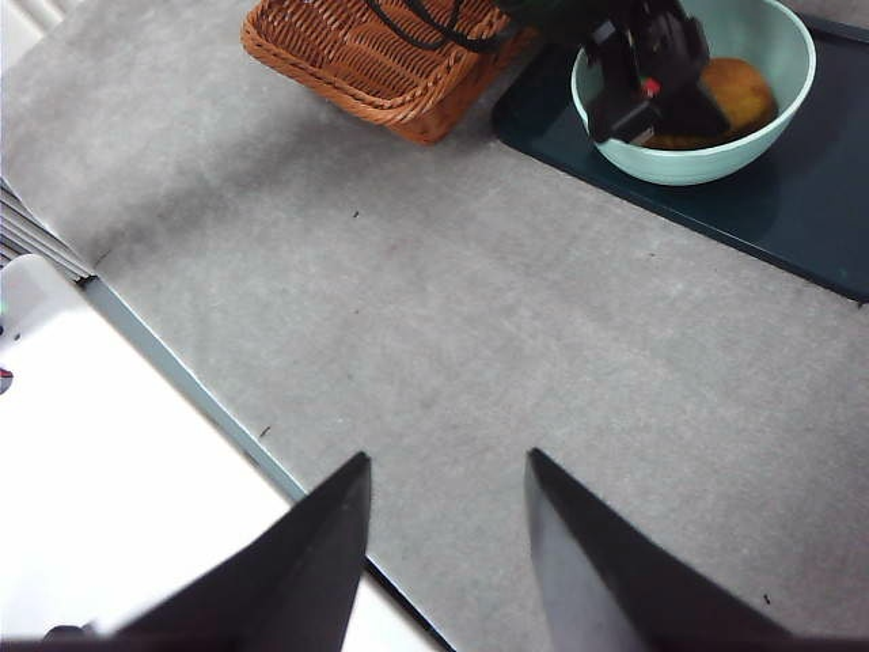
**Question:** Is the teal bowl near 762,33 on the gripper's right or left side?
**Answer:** I'd say right.

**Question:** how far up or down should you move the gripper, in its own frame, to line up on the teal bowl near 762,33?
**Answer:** Move the gripper 9.9 centimetres up.

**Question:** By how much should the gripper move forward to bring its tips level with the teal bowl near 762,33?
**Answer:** About 26.3 centimetres, forward only.

